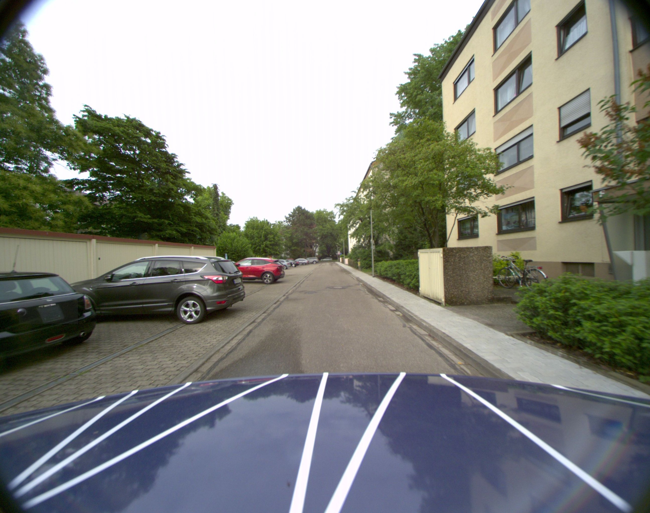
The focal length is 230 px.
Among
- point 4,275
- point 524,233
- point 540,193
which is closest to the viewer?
point 4,275

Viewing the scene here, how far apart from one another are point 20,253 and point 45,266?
622 millimetres

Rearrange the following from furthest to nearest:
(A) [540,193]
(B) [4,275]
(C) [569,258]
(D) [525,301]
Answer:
(A) [540,193] > (C) [569,258] > (B) [4,275] > (D) [525,301]

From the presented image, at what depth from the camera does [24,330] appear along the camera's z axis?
333 cm

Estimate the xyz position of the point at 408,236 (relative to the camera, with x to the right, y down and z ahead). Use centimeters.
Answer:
(772, -210, 2147)

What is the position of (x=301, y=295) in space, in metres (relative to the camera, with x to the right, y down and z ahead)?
(-1.09, 1.60, 10.09)

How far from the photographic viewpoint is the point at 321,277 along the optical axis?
18.1 m

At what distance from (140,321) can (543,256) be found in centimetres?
1341

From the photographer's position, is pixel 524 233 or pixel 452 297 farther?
pixel 524 233

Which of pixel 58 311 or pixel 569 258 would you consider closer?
pixel 58 311

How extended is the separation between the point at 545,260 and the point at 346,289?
7736 millimetres

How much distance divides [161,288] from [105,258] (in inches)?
200

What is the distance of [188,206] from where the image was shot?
18.6m

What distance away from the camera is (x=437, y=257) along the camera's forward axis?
20.4 ft

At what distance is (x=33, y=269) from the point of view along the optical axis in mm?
6297

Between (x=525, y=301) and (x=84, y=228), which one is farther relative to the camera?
(x=84, y=228)

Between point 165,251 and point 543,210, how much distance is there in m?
16.3

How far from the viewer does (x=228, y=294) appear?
5.93 metres

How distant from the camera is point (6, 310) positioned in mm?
3301

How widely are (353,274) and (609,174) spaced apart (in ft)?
55.4

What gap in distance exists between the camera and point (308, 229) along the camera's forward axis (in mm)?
60812

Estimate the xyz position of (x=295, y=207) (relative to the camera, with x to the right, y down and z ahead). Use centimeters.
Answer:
(-886, -1464, 6534)

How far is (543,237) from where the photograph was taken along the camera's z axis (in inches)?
326
